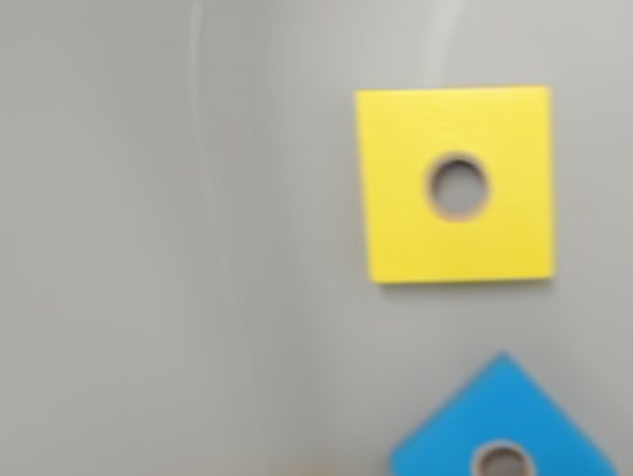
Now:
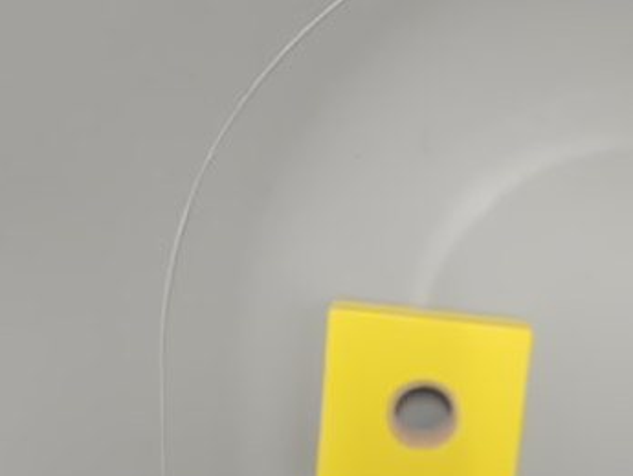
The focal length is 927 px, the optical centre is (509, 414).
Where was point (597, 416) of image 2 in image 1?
[628, 170]
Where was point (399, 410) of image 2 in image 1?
[435, 187]
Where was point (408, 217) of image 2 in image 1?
[413, 0]
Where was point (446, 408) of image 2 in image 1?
[479, 179]
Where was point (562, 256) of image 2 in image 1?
[567, 11]
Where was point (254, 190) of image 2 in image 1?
[267, 0]
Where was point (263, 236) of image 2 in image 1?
[283, 43]
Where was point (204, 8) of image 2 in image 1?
out of view
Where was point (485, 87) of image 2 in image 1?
out of view
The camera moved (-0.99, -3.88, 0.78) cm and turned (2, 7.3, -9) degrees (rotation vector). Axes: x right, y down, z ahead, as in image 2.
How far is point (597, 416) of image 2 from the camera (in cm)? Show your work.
In image 1: (628, 170)
Lens distortion: small
Without the rotation = (628, 170) rotated by (-2, -7.3, 9) degrees = (543, 219)
Shift in y = 219 - 416 = -197 px
Pixels from centre = 219 - 414 = -195 px
Depth = (focal length * move down - pixels from centre * move ahead) / shift = (927 * (-3.88) - (-195) * 0.78) / (-197) = (-3596.76 - (-152.1)) / (-197) = -3444.66 / (-197) = 17.5 cm
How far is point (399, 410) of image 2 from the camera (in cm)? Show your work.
In image 1: (435, 187)
Lens distortion: small
Without the rotation = (435, 187) rotated by (-2, -7.3, 9) degrees = (350, 199)
Shift in y = 199 - 410 = -211 px
Pixels from centre = 199 - 414 = -215 px
Depth = (focal length * move down - pixels from centre * move ahead) / shift = (927 * (-3.88) - (-215) * 0.78) / (-211) = (-3596.76 - (-167.7)) / (-211) = -3429.06 / (-211) = 16.3 cm
